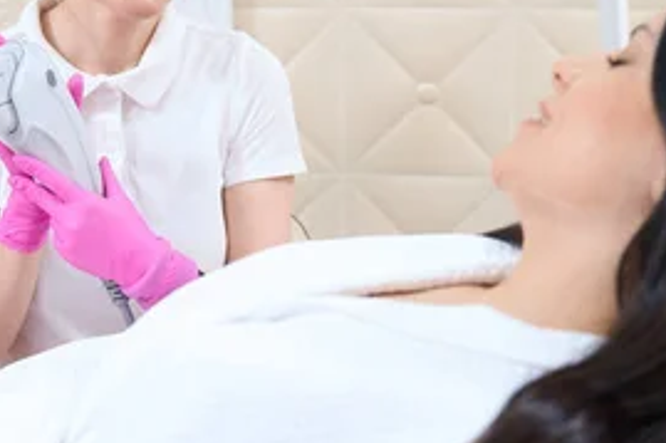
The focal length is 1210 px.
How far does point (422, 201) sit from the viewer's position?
2.25 metres

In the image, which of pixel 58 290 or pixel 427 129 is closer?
pixel 58 290

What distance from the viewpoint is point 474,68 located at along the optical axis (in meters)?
2.19

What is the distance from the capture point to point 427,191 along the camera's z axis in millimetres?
2242

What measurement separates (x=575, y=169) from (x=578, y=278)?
0.31 feet

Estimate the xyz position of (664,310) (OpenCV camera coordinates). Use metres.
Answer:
(0.25, 0.07, 0.93)

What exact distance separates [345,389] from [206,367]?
0.12 meters

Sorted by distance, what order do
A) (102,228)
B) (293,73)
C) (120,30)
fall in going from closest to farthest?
(102,228) → (120,30) → (293,73)

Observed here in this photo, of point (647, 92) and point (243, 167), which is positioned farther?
point (243, 167)

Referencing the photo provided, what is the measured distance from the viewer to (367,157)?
2.24 m

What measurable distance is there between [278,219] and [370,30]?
1.69 feet

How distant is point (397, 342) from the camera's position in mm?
1040

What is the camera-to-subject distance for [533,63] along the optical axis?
2178 mm

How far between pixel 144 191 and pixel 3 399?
1.88ft

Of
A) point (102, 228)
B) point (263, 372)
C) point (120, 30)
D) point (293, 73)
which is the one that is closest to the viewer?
point (263, 372)

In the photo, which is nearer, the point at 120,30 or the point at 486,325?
the point at 486,325

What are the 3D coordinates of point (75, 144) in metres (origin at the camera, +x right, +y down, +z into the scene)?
(-0.33, -0.10, 1.52)

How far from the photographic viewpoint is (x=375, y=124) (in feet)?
7.31

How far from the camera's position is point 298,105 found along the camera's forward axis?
2.23 meters

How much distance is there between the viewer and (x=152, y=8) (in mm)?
1695

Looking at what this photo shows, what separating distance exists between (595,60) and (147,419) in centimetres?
53

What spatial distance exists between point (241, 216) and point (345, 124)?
0.47m

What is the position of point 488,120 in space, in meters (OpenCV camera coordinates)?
(0.28, -0.18, 2.21)
